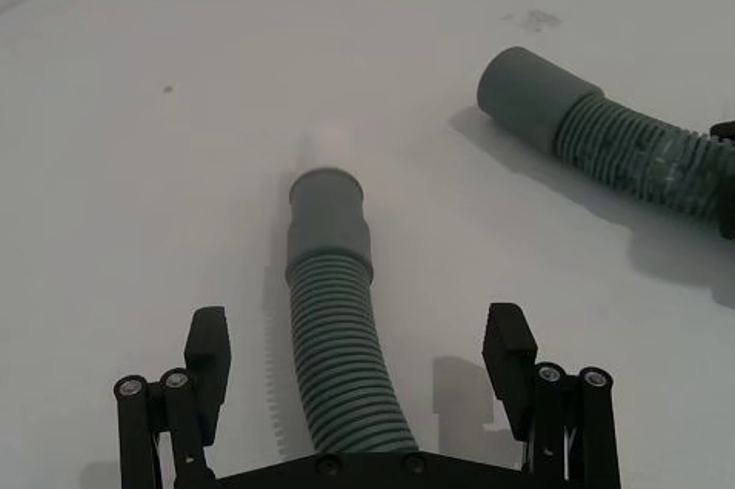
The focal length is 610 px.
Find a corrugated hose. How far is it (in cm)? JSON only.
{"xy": [343, 362], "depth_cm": 14.8}
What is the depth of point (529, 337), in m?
0.144
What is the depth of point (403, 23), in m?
0.286
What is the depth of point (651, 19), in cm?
27.5
